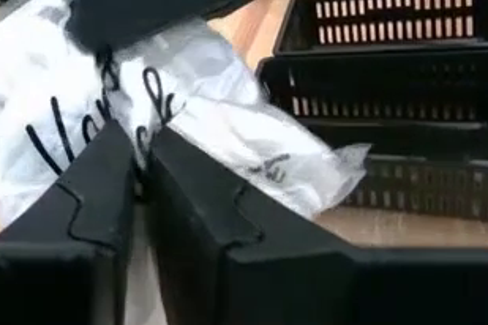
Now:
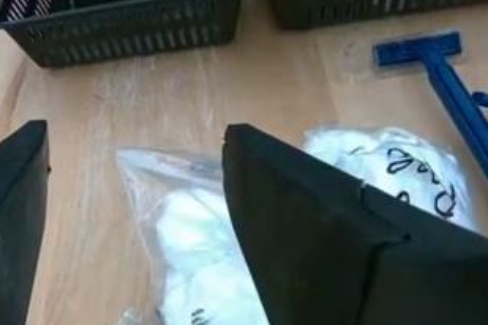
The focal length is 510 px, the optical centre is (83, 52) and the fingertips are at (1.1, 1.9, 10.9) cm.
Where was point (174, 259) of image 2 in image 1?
out of view
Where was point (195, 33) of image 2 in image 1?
[462, 203]
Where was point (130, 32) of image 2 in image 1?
[378, 185]
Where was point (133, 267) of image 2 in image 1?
out of view
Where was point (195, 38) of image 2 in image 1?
[461, 208]
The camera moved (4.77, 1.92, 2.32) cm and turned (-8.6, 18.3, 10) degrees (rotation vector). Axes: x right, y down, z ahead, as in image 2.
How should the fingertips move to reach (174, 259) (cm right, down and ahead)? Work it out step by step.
In image 1: out of view, so can't triangulate
Depth by eye ≈ 18.8 cm
Right of the camera = (x - centre x) · depth / focal length = (174 - 83) · 18.8 / 510 = 3.4 cm
Down from the camera = (y - centre y) · depth / focal length = (259 - 52) · 18.8 / 510 = 7.6 cm
Offset = (right, down, depth) - fingertips = (3.4, 7.6, 18.8) - (1.1, 1.9, 10.9) = (2.3, 5.7, 7.9) cm
Between the fingers? no
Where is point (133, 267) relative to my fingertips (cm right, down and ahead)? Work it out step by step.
In image 1: out of view, so can't triangulate
Depth by eye ≈ 23.0 cm
Right of the camera = (x - centre x) · depth / focal length = (133 - 83) · 23.0 / 510 = 2.3 cm
Down from the camera = (y - centre y) · depth / focal length = (267 - 52) · 23.0 / 510 = 9.7 cm
Offset = (right, down, depth) - fingertips = (2.3, 9.7, 23.0) - (1.1, 1.9, 10.9) = (1.2, 7.8, 12.1) cm
Between the fingers? no
